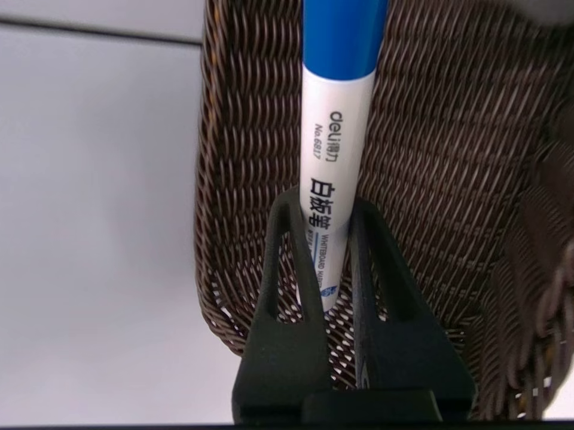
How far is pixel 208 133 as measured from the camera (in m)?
0.223

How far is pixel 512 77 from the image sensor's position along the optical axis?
19.1 cm

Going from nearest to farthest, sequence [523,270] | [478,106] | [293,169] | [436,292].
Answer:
[523,270]
[478,106]
[436,292]
[293,169]

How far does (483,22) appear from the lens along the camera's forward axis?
0.647 feet

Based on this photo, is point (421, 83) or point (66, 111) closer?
point (66, 111)

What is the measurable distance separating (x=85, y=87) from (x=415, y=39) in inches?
7.11

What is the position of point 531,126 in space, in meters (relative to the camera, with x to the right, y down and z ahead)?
(0.124, -0.045, 0.190)

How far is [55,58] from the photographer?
0.547 feet

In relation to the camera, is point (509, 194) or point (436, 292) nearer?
point (509, 194)

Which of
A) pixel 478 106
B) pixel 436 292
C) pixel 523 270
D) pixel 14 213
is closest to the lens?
pixel 523 270

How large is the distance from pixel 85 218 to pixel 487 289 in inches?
8.95

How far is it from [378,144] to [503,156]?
0.255 feet

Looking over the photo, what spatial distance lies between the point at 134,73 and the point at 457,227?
0.639 ft

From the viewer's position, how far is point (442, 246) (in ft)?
0.760

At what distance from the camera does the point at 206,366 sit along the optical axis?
0.342 meters

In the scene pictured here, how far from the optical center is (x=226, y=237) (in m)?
0.259

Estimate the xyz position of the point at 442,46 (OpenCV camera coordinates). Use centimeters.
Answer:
(8.8, -9.6, 21.5)

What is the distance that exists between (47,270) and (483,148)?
243mm

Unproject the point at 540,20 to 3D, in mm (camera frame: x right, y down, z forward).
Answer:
(99, -76, 146)

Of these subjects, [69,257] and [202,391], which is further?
[202,391]

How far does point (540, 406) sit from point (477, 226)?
108 millimetres

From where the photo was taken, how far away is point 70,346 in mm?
235

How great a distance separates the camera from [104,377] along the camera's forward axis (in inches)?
10.42
